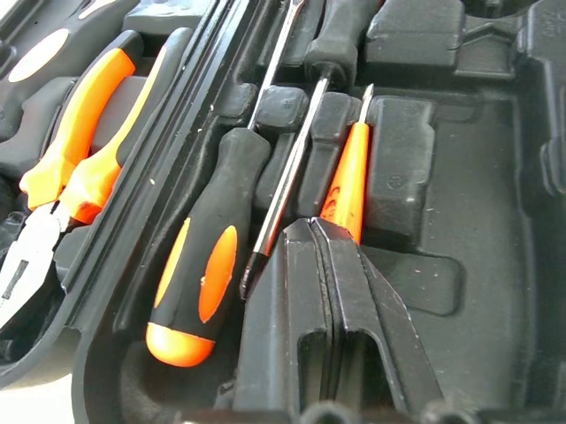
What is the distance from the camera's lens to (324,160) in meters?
0.125

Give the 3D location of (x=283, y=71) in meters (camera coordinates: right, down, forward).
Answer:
(0.001, -0.063, 0.155)

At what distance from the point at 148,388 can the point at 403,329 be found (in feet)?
0.284

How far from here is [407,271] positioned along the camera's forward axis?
0.117 meters

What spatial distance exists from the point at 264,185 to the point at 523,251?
0.290ft

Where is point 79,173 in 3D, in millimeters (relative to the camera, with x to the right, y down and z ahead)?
(-79, -16, 137)

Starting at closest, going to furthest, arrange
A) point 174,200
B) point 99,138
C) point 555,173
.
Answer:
point 555,173, point 174,200, point 99,138

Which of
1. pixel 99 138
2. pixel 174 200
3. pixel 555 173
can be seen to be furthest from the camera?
pixel 99 138

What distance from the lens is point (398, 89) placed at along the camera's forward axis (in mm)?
147

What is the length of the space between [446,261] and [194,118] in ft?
0.342

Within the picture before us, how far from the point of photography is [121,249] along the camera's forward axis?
118mm

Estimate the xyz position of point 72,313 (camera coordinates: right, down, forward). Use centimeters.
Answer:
(-6.8, 3.2, 11.2)

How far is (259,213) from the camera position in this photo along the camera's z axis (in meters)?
0.127

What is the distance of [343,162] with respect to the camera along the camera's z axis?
0.122 meters

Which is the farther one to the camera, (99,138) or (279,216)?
(99,138)

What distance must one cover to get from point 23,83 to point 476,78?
0.676 feet

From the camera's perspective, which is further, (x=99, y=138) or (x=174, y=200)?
(x=99, y=138)

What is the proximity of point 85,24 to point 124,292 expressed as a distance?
149mm

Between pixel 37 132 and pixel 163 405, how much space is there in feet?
0.427

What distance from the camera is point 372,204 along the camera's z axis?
11.2 centimetres

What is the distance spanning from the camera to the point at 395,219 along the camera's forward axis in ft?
0.362

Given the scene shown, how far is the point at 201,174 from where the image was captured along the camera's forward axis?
0.437 ft
